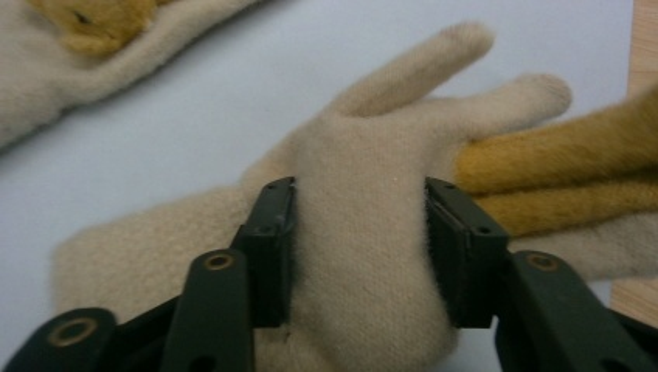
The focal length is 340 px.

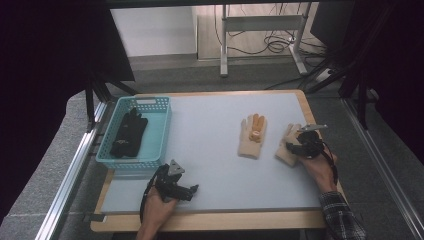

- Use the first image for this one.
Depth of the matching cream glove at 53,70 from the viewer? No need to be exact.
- 5in
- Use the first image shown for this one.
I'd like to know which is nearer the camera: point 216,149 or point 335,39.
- point 216,149
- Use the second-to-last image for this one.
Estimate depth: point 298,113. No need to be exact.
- 5in
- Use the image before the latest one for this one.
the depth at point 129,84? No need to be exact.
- 6in
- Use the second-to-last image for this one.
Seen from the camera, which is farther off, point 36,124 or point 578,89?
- point 578,89
